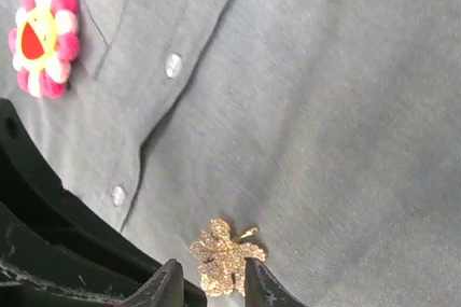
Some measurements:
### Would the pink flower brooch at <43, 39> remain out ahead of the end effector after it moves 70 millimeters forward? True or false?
true

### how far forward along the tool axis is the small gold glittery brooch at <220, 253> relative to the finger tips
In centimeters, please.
3.6 centimeters

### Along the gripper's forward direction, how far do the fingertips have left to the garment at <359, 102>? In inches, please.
2.0 inches

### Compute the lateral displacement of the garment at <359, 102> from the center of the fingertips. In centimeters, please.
right by 5.4 centimeters

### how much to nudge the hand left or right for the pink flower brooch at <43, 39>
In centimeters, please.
left by 11.0 centimeters

